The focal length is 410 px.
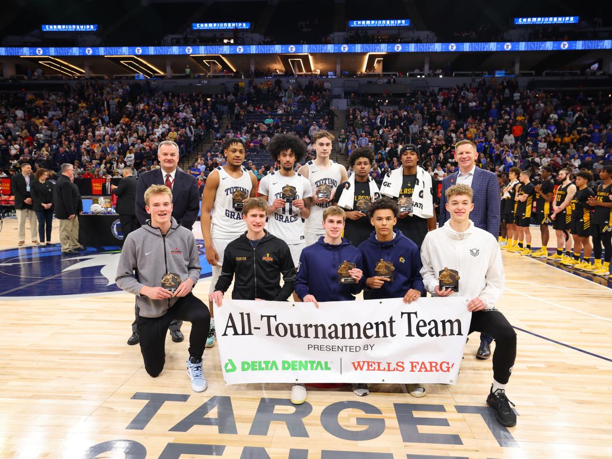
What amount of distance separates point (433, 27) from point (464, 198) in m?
33.4

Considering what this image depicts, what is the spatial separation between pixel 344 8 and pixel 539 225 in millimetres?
27168

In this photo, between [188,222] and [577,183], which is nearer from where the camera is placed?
[188,222]

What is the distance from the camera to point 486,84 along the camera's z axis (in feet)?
80.9

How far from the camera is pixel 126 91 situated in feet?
86.2

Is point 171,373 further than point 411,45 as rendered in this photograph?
No

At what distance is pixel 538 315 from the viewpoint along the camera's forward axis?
5.07m

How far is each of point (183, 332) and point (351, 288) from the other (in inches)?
85.4

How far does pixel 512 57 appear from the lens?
28851mm

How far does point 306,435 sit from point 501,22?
36.1 m

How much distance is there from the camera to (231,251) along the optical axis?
3.49m

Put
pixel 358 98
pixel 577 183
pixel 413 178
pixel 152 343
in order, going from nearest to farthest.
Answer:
pixel 152 343
pixel 413 178
pixel 577 183
pixel 358 98

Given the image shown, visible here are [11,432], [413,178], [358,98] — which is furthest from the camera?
[358,98]

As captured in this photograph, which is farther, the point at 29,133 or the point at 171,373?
the point at 29,133

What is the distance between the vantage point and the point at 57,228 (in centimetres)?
1276

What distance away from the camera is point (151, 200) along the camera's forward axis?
3.42 meters

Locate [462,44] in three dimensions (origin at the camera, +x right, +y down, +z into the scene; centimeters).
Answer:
(1017, -1196, 2633)

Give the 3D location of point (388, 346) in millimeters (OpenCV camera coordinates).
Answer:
(635, 900, 3146)

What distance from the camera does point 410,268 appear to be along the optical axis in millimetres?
3376

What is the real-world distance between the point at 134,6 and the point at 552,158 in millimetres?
35248

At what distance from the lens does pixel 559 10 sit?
30207 millimetres

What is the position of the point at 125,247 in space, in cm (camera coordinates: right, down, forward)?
(-150, 15, 347)

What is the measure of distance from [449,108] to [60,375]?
23.6 m
